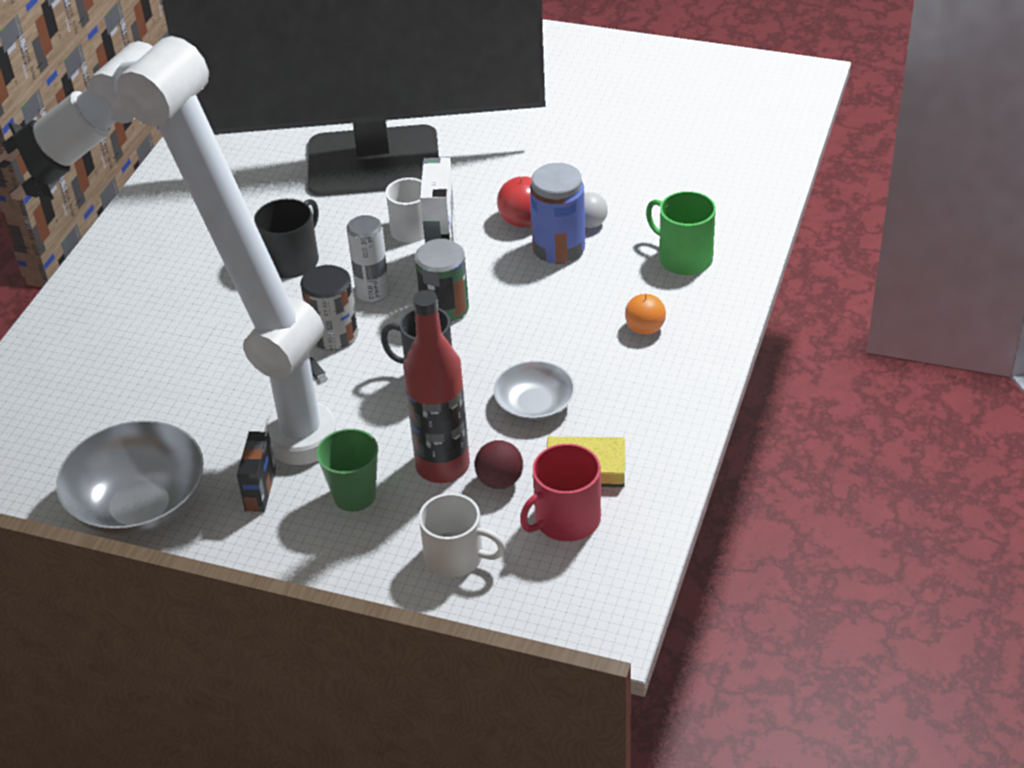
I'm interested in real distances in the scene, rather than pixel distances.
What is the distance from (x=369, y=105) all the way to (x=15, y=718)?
3.610 ft

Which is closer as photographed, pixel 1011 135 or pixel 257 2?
pixel 257 2

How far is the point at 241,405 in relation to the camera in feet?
7.996

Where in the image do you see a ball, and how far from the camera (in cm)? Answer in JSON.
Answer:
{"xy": [498, 464], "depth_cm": 225.1}

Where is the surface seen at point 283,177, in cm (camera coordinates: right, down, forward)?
(-38.0, -34.4, 282.6)

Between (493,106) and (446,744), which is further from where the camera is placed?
(493,106)

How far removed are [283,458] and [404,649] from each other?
1.558 feet

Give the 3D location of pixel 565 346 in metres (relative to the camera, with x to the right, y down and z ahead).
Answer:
(0.079, -0.055, 2.497)

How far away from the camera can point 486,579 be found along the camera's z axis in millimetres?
2185

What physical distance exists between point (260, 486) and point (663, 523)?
536mm

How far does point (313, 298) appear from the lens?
244.2 cm

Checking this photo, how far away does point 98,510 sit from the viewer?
2292 millimetres

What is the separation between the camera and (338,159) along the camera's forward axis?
2838 mm

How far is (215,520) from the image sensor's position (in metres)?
2.280

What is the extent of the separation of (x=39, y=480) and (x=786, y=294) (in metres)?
1.760

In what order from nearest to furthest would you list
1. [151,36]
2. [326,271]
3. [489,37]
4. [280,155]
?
[326,271]
[489,37]
[280,155]
[151,36]

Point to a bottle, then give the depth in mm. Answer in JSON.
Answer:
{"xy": [435, 398], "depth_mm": 2198}

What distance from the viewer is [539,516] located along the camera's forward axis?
2.221 meters

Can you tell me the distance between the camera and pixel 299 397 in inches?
89.93
